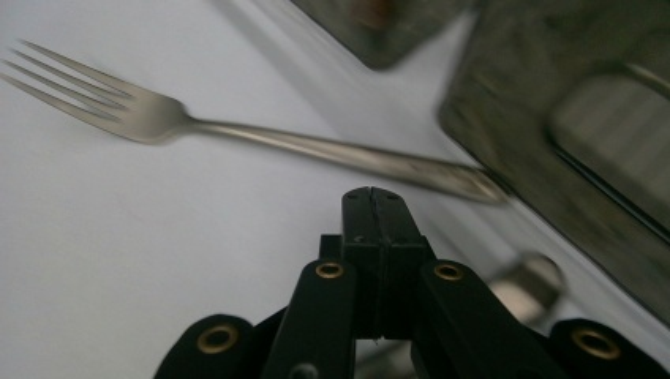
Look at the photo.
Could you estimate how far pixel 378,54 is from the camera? About 13.9 centimeters.
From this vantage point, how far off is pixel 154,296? About 11.8 centimeters.
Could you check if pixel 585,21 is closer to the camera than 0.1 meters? Yes.
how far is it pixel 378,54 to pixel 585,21 About 8.0 centimeters.
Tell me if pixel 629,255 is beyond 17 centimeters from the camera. No.
